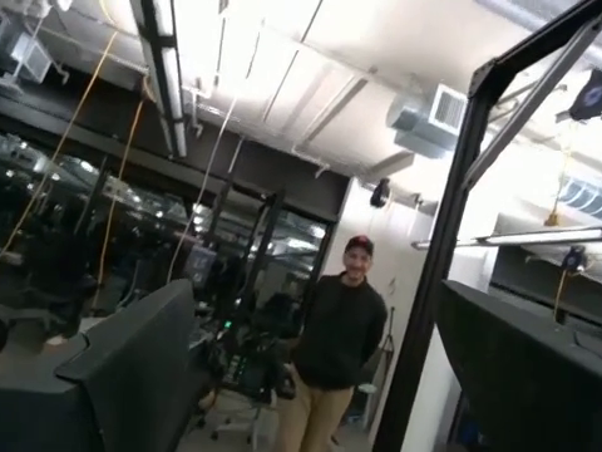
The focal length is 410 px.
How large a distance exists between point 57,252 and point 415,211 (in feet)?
12.44

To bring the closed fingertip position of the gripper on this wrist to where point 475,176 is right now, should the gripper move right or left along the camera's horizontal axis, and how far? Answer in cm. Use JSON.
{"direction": "right", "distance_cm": 30.0}

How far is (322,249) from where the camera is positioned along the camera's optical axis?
476.1 cm

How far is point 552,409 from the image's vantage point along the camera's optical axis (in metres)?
0.07

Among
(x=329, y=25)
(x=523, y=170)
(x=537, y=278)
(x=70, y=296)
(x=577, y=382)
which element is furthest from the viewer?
(x=537, y=278)

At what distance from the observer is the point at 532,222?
12.105 ft

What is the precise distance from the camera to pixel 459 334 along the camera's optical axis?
95mm

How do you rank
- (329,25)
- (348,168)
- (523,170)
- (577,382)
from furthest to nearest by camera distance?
(348,168) > (523,170) > (329,25) > (577,382)

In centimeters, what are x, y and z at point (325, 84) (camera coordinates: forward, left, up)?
(332.4, -19.5, 114.7)

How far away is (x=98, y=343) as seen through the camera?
0.221 ft

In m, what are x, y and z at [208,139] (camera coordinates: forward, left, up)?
(4.636, 1.063, 0.987)

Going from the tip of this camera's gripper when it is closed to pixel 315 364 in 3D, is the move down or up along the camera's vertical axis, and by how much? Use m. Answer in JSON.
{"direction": "down", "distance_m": 0.658}

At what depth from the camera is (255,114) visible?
4.23m

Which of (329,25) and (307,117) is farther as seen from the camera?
(307,117)

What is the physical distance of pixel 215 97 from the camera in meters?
4.12

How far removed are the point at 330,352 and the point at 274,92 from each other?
8.183 ft

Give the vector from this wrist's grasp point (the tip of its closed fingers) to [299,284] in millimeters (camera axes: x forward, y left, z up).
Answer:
(4507, 32, -641)

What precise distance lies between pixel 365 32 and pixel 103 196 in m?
3.15

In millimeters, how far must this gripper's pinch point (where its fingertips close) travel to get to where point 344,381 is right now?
2028

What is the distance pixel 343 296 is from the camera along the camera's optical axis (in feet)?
6.77

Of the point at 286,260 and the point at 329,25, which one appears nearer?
the point at 329,25

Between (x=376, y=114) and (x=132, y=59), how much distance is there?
7.969ft

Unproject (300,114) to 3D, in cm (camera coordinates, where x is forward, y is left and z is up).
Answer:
(392.8, 1.1, 106.8)

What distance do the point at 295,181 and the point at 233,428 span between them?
2.69 metres

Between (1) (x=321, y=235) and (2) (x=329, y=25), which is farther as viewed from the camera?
(1) (x=321, y=235)

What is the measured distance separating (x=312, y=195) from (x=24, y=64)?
3.26 meters

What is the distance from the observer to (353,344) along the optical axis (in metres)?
2.02
